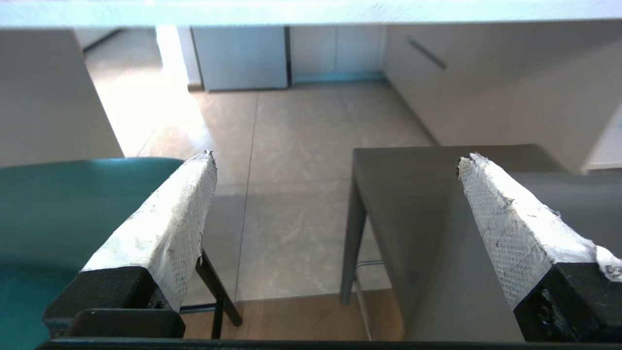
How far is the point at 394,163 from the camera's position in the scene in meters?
0.632

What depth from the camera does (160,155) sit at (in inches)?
65.58

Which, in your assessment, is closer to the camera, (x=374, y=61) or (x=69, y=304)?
(x=69, y=304)

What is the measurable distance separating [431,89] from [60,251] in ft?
5.441

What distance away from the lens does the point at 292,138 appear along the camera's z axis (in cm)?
182.0

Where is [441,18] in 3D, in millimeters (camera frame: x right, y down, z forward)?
(218, -273, 531)

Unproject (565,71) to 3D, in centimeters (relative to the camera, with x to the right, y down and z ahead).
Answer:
(68.2, -29.5, 84.9)

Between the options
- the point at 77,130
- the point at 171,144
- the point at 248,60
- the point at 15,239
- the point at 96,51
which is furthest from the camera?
the point at 96,51

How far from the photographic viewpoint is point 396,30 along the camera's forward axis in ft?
6.793

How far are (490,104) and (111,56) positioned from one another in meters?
3.164

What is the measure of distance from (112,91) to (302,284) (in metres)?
2.158

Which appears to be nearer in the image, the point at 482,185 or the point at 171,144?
the point at 482,185

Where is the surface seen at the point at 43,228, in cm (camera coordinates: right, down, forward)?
(-36.7, 6.5, 42.6)

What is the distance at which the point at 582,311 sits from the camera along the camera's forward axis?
0.224 ft

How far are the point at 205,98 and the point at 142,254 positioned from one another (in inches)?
92.44

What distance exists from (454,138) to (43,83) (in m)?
1.522

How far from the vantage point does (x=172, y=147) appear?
1725mm

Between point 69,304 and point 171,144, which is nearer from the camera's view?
point 69,304

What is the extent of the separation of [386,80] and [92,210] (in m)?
2.342

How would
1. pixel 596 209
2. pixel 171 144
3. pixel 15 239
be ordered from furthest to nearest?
pixel 171 144 > pixel 15 239 > pixel 596 209

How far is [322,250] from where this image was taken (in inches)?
46.53

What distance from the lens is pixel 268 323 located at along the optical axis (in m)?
0.963

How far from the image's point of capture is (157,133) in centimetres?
183.7
